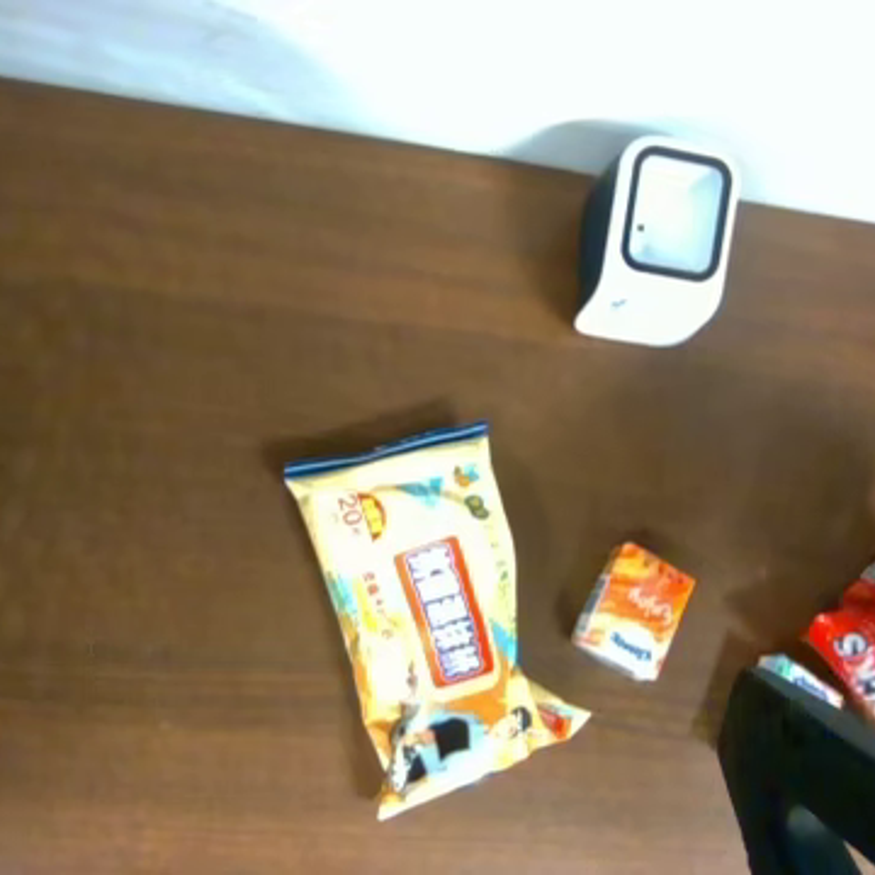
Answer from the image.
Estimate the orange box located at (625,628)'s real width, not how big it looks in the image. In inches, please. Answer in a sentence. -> The width across the orange box located at (625,628) works out to 2.3 in.
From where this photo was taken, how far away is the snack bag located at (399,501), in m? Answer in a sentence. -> From where the picture was taken, the snack bag located at (399,501) is about 0.500 m away.
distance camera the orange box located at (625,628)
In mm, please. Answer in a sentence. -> Seen from the camera, the orange box located at (625,628) lies at a depth of 514 mm.
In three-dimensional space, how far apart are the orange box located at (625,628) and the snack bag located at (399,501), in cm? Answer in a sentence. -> A string stretched from the orange box located at (625,628) to the snack bag located at (399,501) would measure 17.1 cm.
